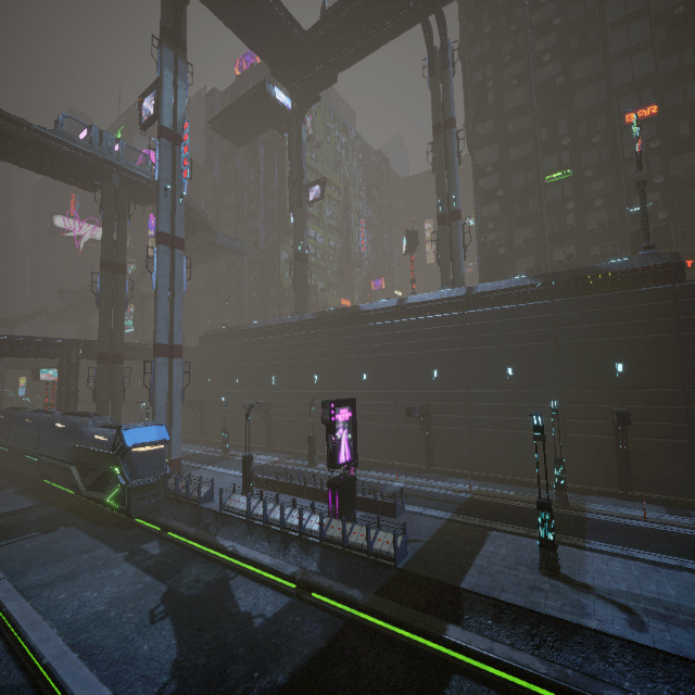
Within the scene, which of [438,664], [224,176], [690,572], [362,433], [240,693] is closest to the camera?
[240,693]

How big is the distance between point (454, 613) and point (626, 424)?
13.7 m

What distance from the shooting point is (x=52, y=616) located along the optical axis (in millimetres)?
12445

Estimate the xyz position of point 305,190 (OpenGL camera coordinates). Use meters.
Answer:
(-5.20, 19.50, -43.19)

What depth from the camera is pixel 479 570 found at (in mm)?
12625

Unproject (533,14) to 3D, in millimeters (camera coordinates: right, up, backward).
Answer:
(18389, 32865, -34312)

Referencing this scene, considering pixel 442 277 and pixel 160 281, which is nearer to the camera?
pixel 160 281

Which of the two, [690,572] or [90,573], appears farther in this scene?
[90,573]

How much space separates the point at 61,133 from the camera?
108 ft

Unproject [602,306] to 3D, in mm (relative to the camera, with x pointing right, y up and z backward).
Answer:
(15984, 2556, -21812)

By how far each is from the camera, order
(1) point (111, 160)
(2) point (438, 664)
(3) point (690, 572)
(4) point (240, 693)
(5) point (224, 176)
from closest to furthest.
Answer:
(4) point (240, 693) → (2) point (438, 664) → (3) point (690, 572) → (1) point (111, 160) → (5) point (224, 176)

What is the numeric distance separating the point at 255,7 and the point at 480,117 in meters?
24.0

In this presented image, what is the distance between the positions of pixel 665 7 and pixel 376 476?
46.3m

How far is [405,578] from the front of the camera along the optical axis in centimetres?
1269

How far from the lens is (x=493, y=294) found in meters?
25.9

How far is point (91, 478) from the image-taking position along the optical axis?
21219 millimetres

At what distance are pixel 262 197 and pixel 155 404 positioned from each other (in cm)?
4167

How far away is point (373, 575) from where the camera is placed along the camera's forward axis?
523 inches

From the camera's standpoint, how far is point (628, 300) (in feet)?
69.1

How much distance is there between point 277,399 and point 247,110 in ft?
120

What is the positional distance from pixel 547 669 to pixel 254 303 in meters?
52.7

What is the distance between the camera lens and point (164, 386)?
27.1m

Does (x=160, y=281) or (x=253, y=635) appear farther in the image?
(x=160, y=281)
